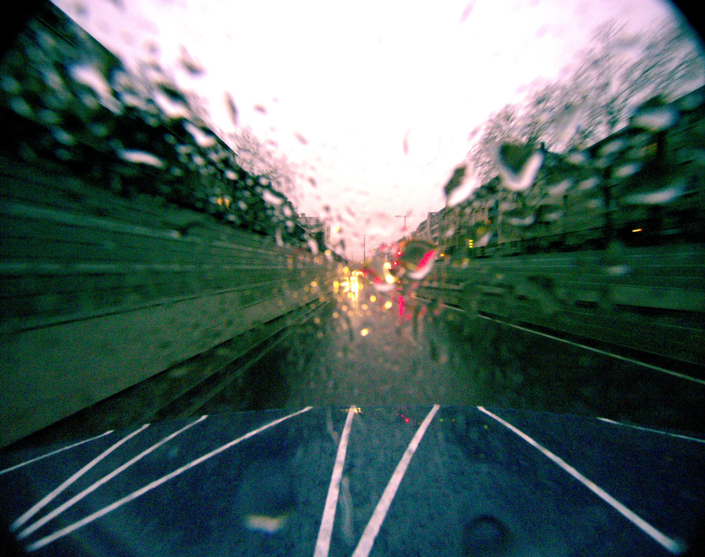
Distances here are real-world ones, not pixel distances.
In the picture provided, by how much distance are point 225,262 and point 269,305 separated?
286 centimetres

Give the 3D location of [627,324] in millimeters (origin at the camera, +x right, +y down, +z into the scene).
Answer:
(14016, 2195, 12708)

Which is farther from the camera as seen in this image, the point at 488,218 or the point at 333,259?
the point at 488,218

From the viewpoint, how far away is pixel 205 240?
480cm

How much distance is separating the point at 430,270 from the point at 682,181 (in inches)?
1192

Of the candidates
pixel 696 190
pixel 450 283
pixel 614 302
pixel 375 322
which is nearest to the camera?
pixel 375 322

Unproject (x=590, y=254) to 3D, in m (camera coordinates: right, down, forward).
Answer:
(14.16, -1.60, 14.84)

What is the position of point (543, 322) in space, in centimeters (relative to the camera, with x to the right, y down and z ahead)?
(563, 121, 736)

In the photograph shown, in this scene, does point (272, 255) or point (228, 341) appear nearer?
point (228, 341)

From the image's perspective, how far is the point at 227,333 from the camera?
549 centimetres

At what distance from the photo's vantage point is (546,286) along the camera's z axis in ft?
60.2

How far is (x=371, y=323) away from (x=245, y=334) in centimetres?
435

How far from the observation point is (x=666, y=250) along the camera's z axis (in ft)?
36.5

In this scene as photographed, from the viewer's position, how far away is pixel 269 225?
29.3ft

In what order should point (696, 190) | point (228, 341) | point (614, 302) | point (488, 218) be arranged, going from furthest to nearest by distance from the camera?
point (488, 218)
point (696, 190)
point (614, 302)
point (228, 341)

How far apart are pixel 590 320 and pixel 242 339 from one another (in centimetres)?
1879

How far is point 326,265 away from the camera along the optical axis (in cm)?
2320

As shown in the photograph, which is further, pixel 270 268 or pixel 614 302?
pixel 614 302

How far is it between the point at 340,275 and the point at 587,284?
100 feet

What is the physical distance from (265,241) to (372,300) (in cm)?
1181

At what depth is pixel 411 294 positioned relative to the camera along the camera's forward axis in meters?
21.8

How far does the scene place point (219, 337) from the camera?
5168 millimetres

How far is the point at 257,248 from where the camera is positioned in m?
7.33
